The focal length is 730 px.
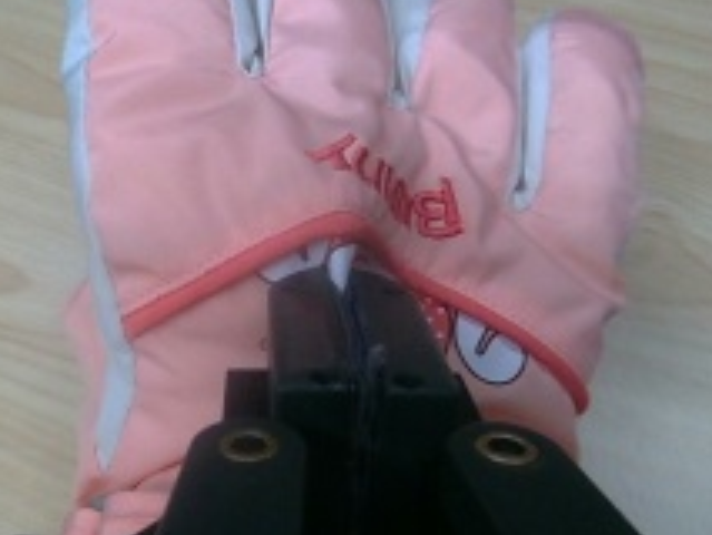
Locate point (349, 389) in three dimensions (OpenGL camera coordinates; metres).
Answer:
(-0.001, -0.013, -0.080)

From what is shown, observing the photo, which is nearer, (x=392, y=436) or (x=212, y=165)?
(x=392, y=436)

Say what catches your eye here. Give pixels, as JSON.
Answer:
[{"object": "pink glove", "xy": [309, 115]}]

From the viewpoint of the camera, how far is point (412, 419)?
0.08 m

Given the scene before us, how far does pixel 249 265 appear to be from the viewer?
0.341 feet

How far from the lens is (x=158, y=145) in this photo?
10.6 cm

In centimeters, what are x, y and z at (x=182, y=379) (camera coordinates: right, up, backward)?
(-2.5, -1.6, -10.3)

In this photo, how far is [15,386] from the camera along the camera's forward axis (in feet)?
0.55

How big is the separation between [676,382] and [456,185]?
8.2 centimetres

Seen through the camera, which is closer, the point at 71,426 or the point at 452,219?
the point at 452,219

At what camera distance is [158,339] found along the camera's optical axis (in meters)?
0.10

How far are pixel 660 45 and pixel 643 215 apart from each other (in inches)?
2.27

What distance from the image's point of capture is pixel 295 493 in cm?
6.5

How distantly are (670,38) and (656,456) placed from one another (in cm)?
12.1

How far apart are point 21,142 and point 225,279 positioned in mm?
134

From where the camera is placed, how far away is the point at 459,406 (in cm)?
7.8

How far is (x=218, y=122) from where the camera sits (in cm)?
10.9
